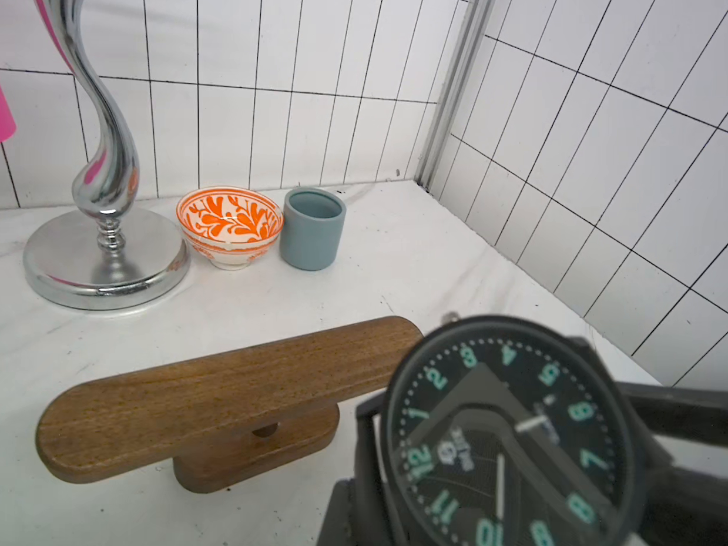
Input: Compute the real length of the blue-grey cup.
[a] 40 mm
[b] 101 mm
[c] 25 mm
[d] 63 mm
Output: b
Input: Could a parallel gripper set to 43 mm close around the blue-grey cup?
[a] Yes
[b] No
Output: b
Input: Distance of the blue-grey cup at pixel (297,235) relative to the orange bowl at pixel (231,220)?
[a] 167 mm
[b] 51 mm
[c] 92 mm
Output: c
